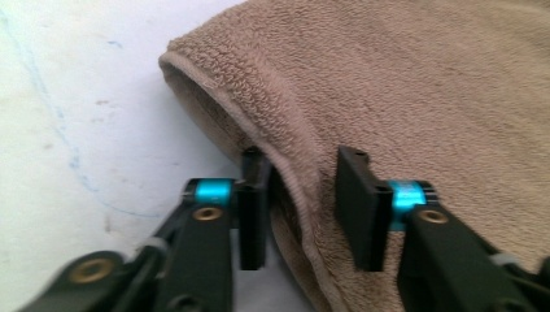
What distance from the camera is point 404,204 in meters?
0.07

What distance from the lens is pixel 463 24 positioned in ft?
0.51

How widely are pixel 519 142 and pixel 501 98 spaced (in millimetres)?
25

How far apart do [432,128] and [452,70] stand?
4.3 cm

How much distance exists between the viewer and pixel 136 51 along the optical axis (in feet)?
0.44

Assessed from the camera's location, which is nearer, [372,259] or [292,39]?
[372,259]

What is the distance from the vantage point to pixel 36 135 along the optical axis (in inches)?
4.34

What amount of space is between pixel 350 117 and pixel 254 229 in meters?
0.06

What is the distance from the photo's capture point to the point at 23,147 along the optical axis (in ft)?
0.35

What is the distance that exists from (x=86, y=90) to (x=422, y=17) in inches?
6.81

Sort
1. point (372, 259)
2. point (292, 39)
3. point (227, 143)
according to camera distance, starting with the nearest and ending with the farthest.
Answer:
point (372, 259), point (227, 143), point (292, 39)

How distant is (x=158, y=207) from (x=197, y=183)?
1.35 inches

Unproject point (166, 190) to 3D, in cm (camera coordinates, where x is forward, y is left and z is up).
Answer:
(10.7, 4.1, -1.3)

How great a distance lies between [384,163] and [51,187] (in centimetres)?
12.1

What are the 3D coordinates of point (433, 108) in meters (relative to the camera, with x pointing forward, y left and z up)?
(0.117, -0.066, 0.020)

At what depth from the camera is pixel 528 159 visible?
0.11 metres

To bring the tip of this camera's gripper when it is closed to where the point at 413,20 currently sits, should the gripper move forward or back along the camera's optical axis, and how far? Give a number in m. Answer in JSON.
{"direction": "forward", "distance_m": 0.037}

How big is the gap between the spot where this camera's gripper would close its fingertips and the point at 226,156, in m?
0.03

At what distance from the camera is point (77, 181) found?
0.10m

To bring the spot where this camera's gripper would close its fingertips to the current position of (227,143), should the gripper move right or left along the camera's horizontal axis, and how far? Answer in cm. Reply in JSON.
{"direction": "left", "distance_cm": 2.6}

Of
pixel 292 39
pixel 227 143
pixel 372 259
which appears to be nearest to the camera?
pixel 372 259

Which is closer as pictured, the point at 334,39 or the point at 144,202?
the point at 144,202

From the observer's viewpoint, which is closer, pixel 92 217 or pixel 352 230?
pixel 352 230

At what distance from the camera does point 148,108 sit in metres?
0.12

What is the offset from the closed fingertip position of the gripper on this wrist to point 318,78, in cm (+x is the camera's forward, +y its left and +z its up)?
(0.0, -0.8, 3.9)

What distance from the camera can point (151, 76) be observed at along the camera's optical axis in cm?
13.0

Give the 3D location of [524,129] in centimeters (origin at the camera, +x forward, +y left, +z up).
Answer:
(11.7, -10.5, 1.1)
